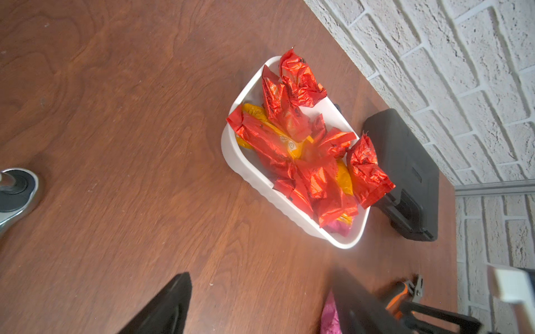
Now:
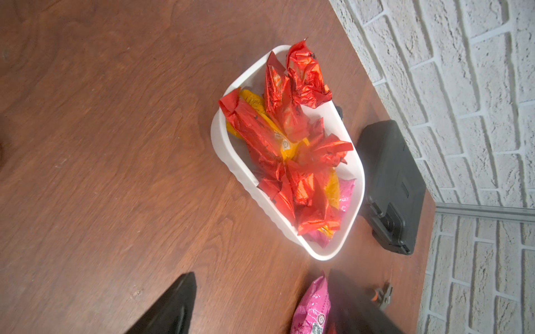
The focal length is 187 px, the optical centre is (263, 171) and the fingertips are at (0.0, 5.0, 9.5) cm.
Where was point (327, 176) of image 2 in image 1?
[336, 167]
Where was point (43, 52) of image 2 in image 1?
[72, 95]
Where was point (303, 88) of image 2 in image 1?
[298, 91]
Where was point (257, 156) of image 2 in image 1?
[268, 160]
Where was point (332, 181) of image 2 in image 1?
[342, 170]
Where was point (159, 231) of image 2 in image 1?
[182, 241]
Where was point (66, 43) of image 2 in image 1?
[90, 85]
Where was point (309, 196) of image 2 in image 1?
[323, 189]
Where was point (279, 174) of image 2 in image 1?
[291, 173]
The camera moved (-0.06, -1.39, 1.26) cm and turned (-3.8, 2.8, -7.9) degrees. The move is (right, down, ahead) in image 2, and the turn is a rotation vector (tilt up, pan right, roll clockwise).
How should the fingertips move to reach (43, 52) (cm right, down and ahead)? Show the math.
In image 1: (72, 95)
Lens distortion: small
With the camera's turn undone = (72, 95) rotated by (3.8, -2.8, 7.9) degrees = (59, 47)
Disparity in x = 59 - 43 = 16 px
Pixels from centre = 59 - 263 = -204 px
Depth = (focal length * move right - pixels from centre * move ahead) / disparity = (187 * (-0.06) - (-204) * 1.26) / 16 = (-11.22 - (-257.04)) / 16 = 245.82 / 16 = 15.4 cm
Right of the camera: about -18.2 cm
Down from the camera: about -9.2 cm
From the fingertips = (right, down, depth) - fingertips = (-18.2, -9.2, 15.4) - (0.0, 5.0, 9.5) = (-18.2, -14.2, 5.9) cm
Between the fingers? no
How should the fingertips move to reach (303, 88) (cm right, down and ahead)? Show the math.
In image 1: (298, 91)
Lens distortion: small
With the camera's turn undone = (298, 91) rotated by (3.8, -2.8, 7.9) degrees = (301, 82)
Disparity in y = 82 - 88 = -6 px, too small to triangulate
Depth: about 22.4 cm
Right of the camera: about 4.7 cm
Down from the camera: about -9.3 cm
From the fingertips = (right, down, depth) - fingertips = (4.7, -9.3, 22.4) - (0.0, 5.0, 9.5) = (4.7, -14.3, 12.9) cm
Between the fingers? no
